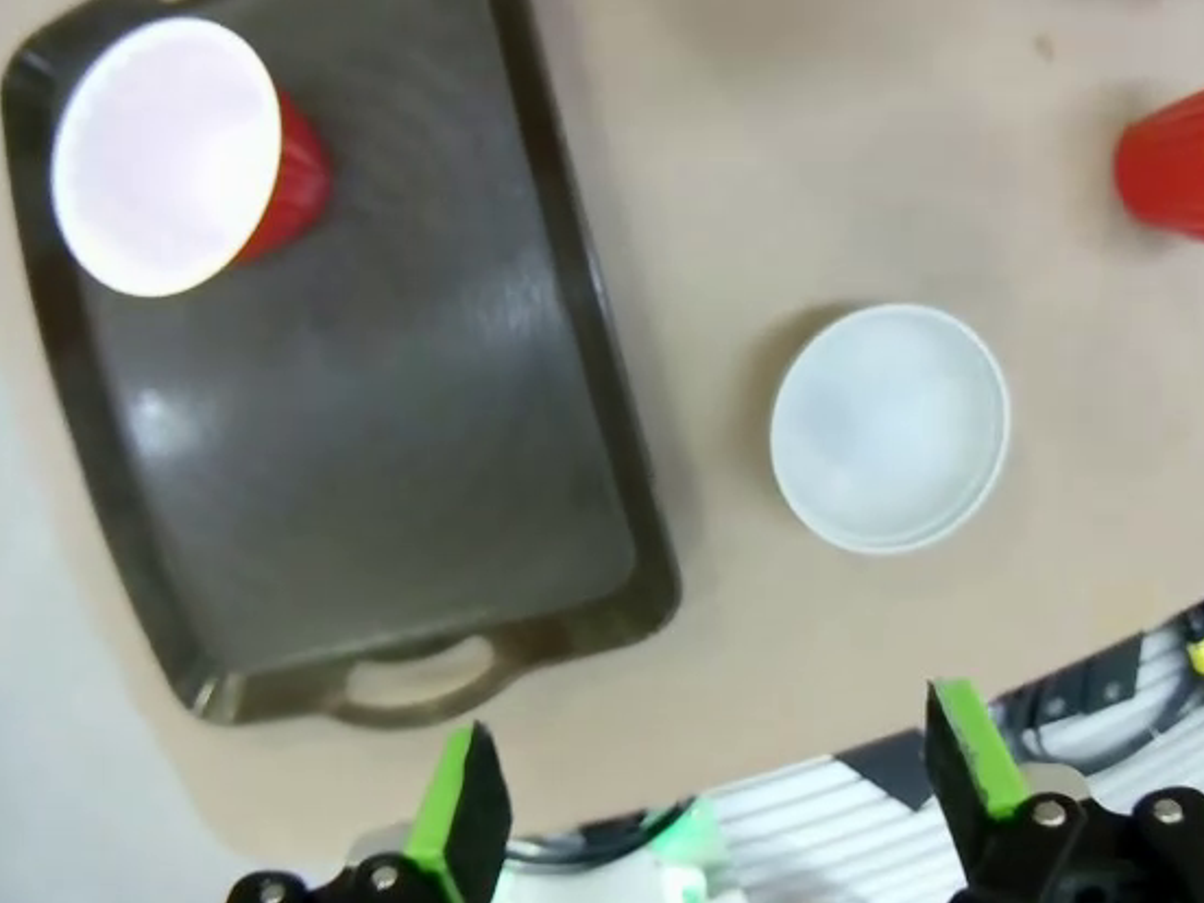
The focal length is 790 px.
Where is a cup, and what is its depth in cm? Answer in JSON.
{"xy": [190, 171], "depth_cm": 28.3}
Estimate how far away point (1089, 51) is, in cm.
35.4
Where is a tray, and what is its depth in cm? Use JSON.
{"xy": [360, 450], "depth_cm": 35.9}
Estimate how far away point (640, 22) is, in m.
0.33
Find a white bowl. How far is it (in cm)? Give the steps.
Position in the image: (888, 417)
Endpoints: (889, 306), (889, 552)
Apparent size = 552 − 306 = 246 px
Real size ≈ 11.3 cm
Depth = focal length × real size / apparent size = 790 × 11.3 / 246 = 36.3 cm
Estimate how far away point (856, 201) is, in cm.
36.0
